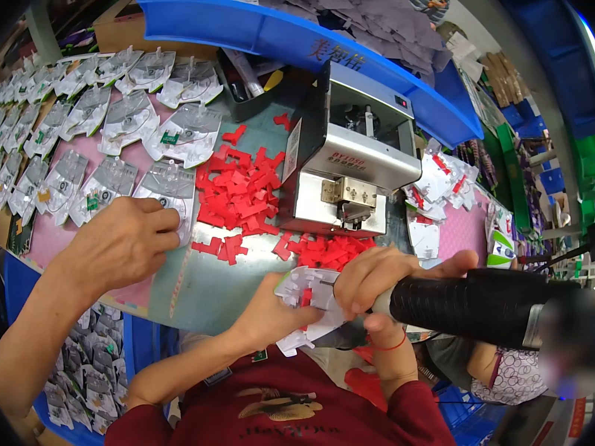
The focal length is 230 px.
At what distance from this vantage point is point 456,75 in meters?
0.31

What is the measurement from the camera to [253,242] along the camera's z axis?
299 mm

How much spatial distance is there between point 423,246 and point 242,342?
342 mm

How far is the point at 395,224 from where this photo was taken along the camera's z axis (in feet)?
1.26

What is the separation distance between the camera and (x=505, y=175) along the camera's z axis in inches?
27.20

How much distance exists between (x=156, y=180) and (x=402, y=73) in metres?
0.34

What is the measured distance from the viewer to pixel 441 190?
374mm

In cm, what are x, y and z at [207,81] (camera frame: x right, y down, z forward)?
(-14.5, -22.8, 29.6)

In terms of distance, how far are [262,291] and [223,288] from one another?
0.08 metres

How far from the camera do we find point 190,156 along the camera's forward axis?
0.27 metres

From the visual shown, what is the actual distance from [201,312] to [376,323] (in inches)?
8.85

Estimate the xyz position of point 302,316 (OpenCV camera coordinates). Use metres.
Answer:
(0.005, 0.090, 0.207)

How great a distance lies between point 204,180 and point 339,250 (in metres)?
0.20

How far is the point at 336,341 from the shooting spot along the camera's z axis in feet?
1.02

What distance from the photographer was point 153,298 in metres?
0.24

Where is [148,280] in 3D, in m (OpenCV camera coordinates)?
(-0.189, 0.071, 0.239)

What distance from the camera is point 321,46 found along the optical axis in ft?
0.68

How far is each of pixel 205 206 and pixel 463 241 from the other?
0.56 metres
